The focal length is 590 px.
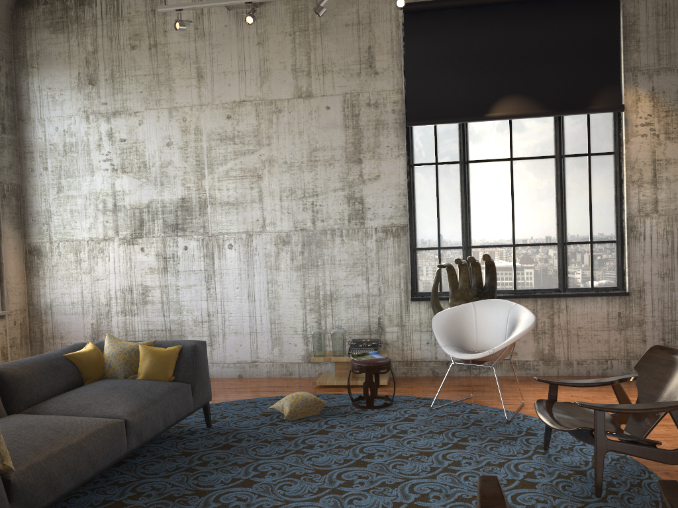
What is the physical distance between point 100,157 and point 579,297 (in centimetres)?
629

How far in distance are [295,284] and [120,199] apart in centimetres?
260

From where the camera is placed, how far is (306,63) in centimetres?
728

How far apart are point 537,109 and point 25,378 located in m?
5.91

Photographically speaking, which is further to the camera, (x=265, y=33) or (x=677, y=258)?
(x=265, y=33)

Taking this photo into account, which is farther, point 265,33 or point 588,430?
point 265,33

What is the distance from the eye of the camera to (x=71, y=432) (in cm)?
357

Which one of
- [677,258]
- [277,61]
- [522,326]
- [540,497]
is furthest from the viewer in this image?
[277,61]

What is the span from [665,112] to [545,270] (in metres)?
2.22

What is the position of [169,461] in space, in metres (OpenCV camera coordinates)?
(-1.31, 1.46, 4.53)

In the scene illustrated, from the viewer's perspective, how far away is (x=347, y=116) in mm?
7227

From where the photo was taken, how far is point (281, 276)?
24.4 feet

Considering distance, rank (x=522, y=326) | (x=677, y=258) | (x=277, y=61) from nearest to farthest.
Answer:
1. (x=522, y=326)
2. (x=677, y=258)
3. (x=277, y=61)

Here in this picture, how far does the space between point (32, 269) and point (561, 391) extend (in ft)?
22.5

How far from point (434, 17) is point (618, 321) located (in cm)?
419

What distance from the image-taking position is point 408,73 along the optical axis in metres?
7.09

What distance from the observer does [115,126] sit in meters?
7.69

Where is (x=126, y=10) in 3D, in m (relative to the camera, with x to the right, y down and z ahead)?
(-2.76, -3.41, 7.60)

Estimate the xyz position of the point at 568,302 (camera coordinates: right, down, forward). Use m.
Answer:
(2.71, 0.35, 6.93)

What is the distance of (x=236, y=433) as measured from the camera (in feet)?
17.0

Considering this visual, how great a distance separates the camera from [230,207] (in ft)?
24.6

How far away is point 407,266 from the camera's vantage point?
23.6ft

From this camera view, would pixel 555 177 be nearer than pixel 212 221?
Yes
